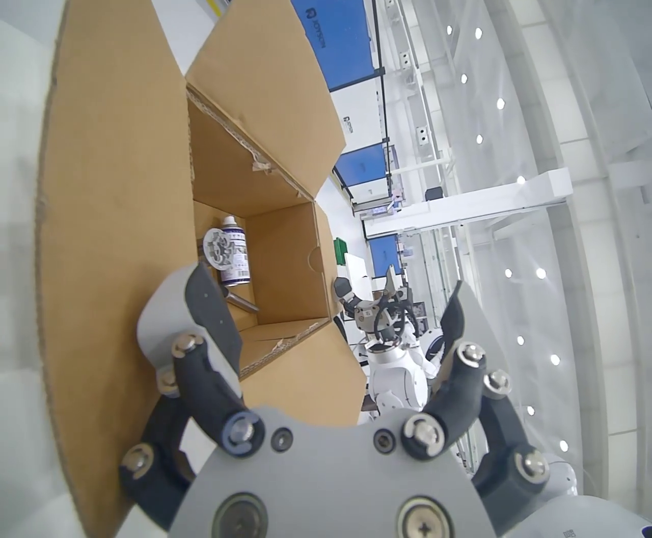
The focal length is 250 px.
In this picture, how far from the camera is pixel [359, 398]?
A. 13.7 inches
B. 28.4 inches
A.
How far into the scene is pixel [320, 268], counting from the camera?
A. 33.2 inches
B. 17.9 inches
B.
How far is pixel [282, 37] from me, looking through this camera?
A. 1.9 inches
B. 17.3 inches
C. 8.3 inches
D. 4.0 inches
C.
Quick one: depth of pixel [261, 257]?
A. 62.1 inches
B. 19.0 inches
C. 34.3 inches
B.
Pixel [474, 170] closer than pixel [231, 82]?
A. No
B. Yes
A.
How much distance separates the camera from pixel [471, 50]?
A. 192.6 inches
B. 334.4 inches
A.
